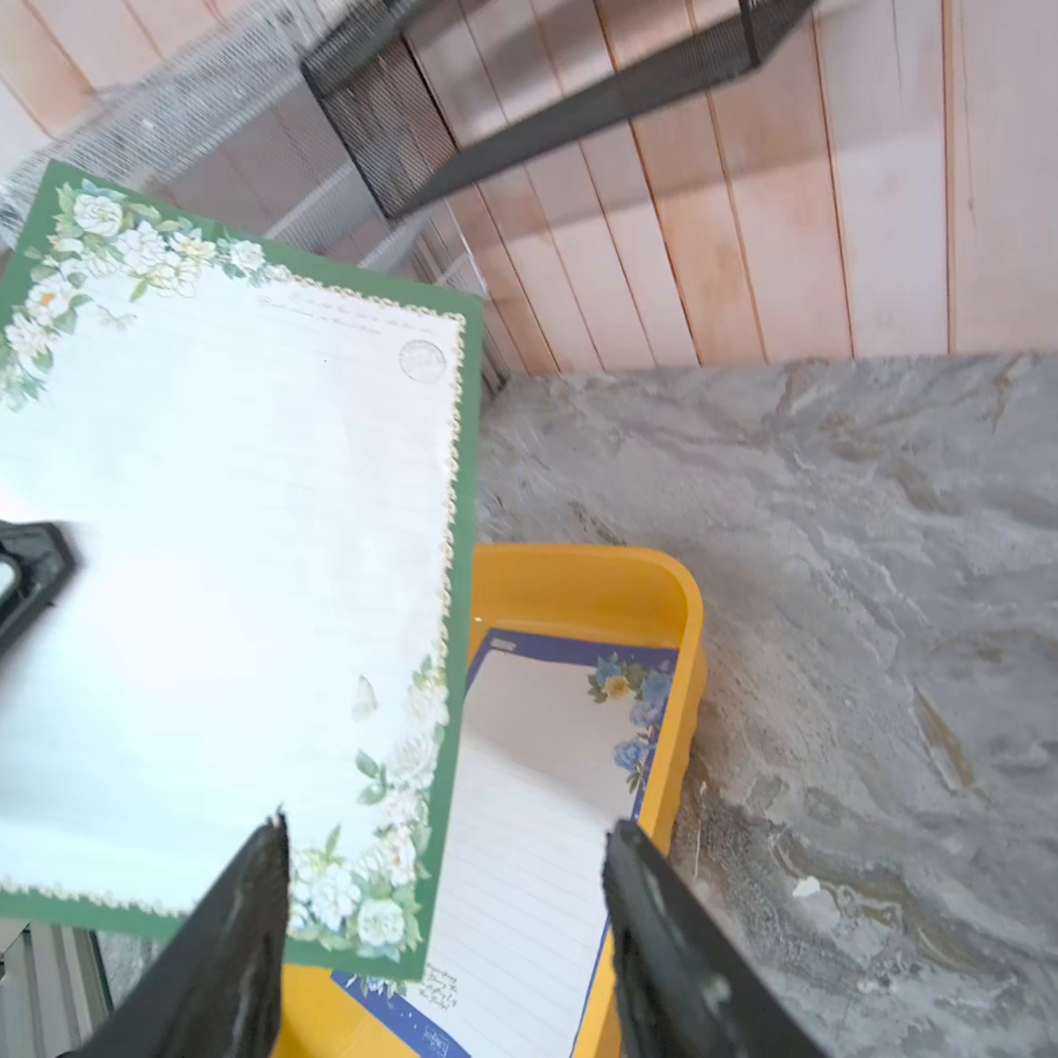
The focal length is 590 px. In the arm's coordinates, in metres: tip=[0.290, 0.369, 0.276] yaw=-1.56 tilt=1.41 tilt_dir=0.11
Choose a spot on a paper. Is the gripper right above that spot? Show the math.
Paper: at (215, 398)
Going straight down, the gripper lands: below the picture
Error right in the picture: about -0.062 m
Error up in the picture: about 0.131 m
Picture right, in the arm's axes = (cos(yaw), sin(yaw)) = (cos(-1.56), sin(-1.56)) = (0.011, -1.000)
Picture up, in the arm's axes = (-sin(yaw), cos(yaw)) = (1.000, 0.011)
Move = error right * picture right + error up * picture up = -0.062 * (0.011, -1.000) + 0.131 * (1.000, 0.011) = (0.130, 0.063) m
Target = tip + move = (0.290, 0.369) + (0.130, 0.063) = (0.420, 0.432) m
Distance to move = sqrt(0.130^2 + 0.063^2) = 0.144 m
Lined up (within 0.02 m)? 0.144 >= 0.02, so no
